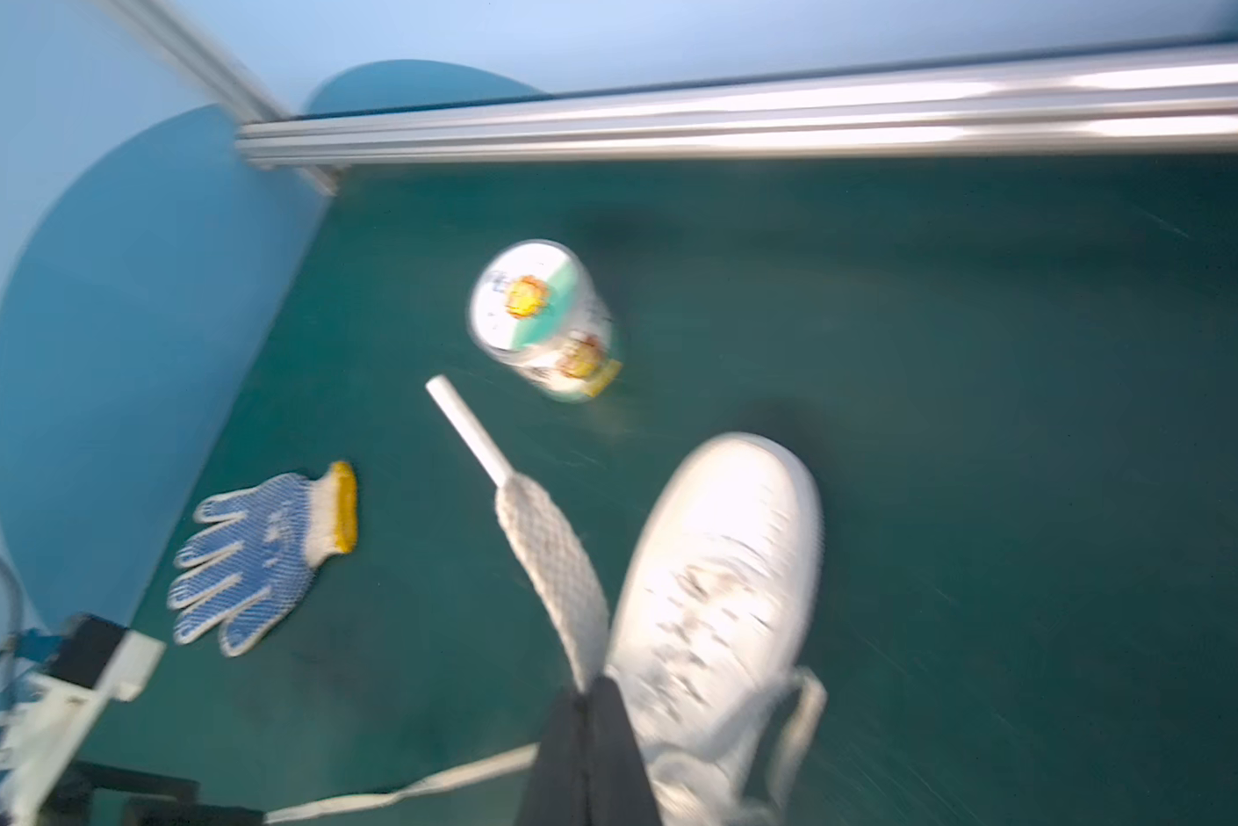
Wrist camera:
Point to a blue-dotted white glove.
(265, 557)
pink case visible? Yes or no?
no
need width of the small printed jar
roughly 7.7 centimeters
